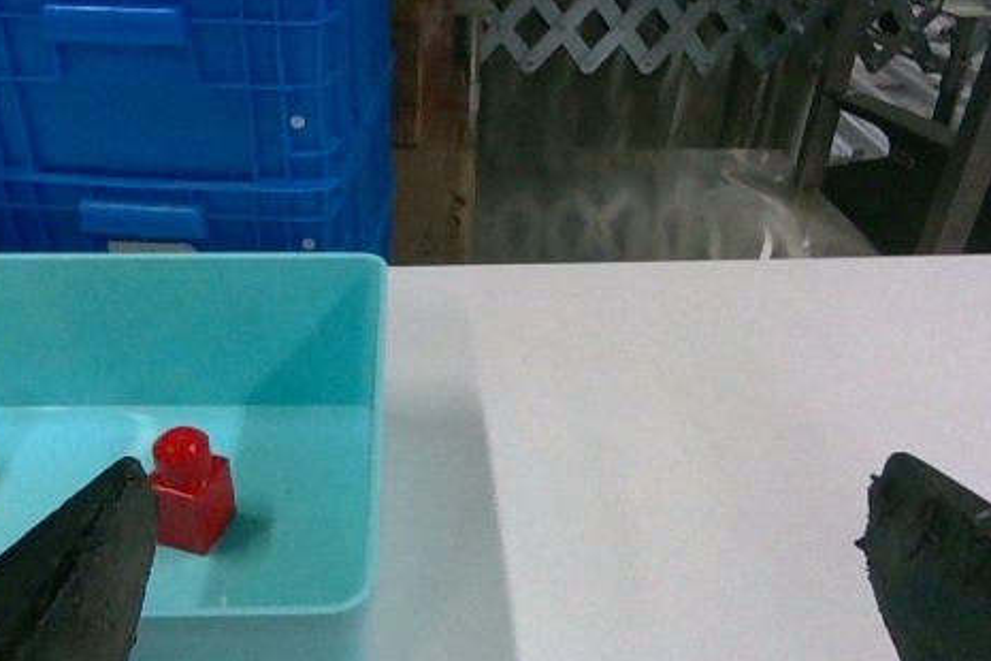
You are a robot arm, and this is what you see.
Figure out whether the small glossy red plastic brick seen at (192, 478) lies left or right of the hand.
Left.
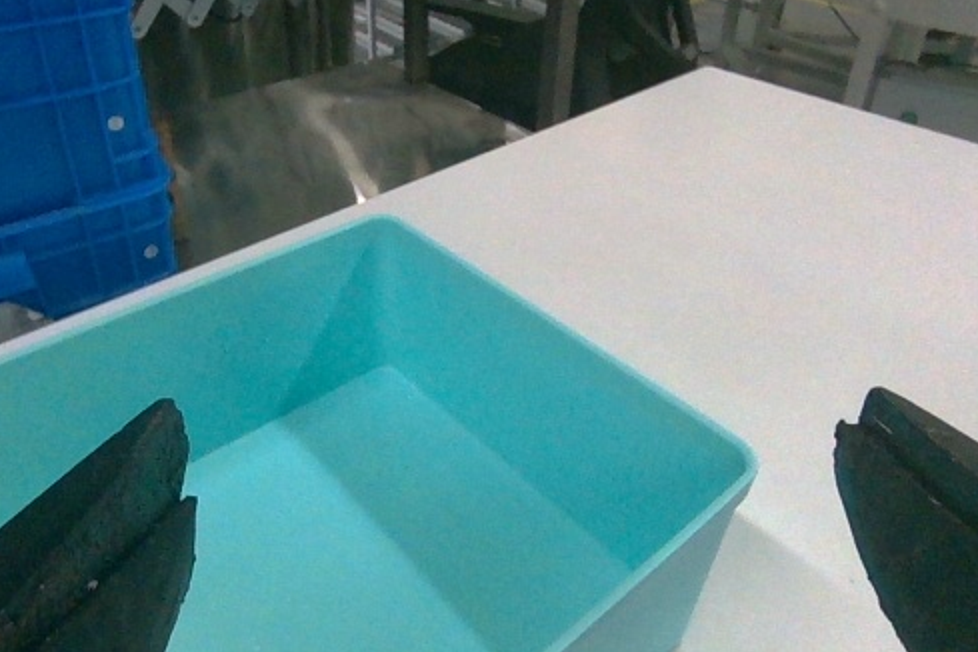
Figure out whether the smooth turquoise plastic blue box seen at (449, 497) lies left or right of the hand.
Left.
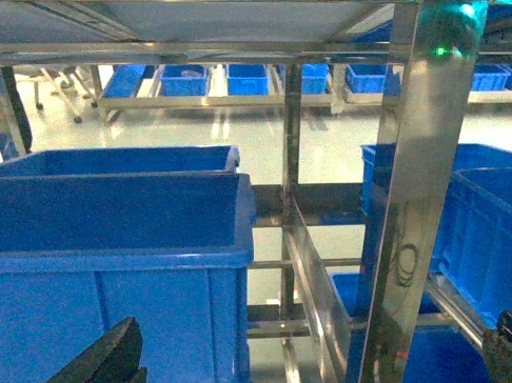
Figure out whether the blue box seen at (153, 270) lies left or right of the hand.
Left.
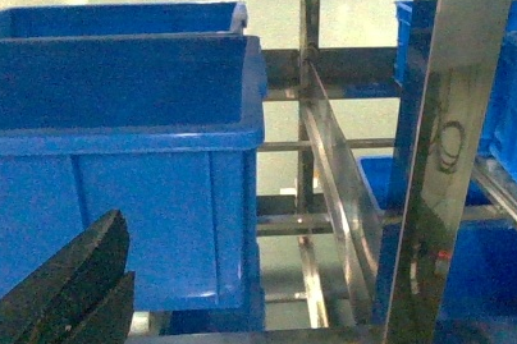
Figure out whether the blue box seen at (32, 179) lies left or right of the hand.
Left.
